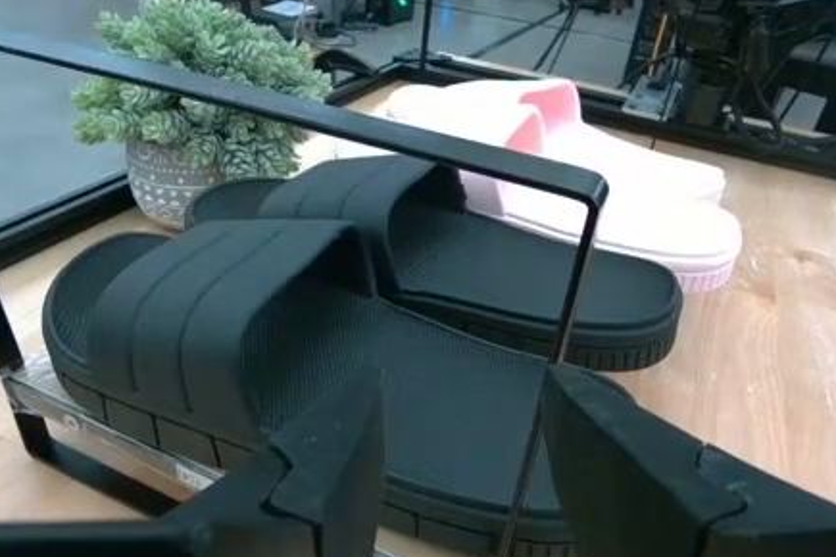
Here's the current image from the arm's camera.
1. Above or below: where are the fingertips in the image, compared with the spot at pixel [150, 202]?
below
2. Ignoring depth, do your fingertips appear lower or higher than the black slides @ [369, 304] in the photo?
lower
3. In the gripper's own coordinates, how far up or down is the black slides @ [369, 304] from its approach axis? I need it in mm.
down 35 millimetres
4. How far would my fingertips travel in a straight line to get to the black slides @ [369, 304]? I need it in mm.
144 millimetres
